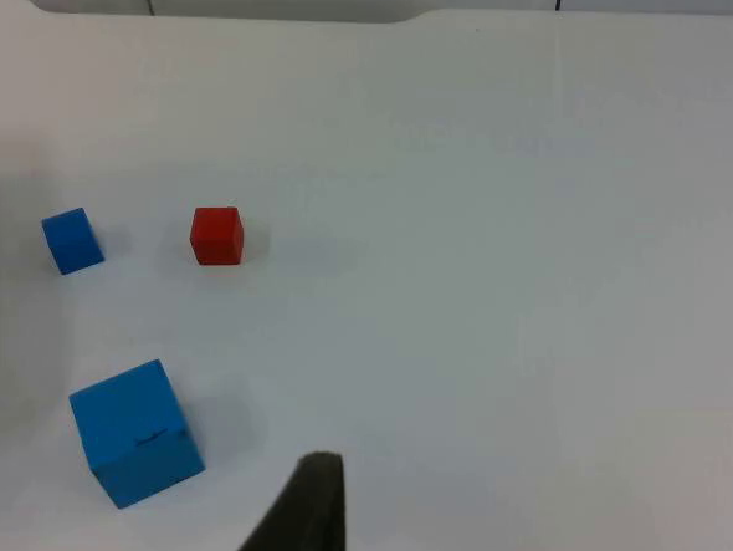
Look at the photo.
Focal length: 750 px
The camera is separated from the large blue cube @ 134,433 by 384 millimetres.
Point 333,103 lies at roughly 643 millimetres from the camera.
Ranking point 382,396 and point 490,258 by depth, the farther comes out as point 490,258.
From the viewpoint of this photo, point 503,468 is 412 millimetres away.
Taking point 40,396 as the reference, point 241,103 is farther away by 190 millimetres.
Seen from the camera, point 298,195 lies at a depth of 569 millimetres.
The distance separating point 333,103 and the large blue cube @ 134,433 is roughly 354 millimetres.
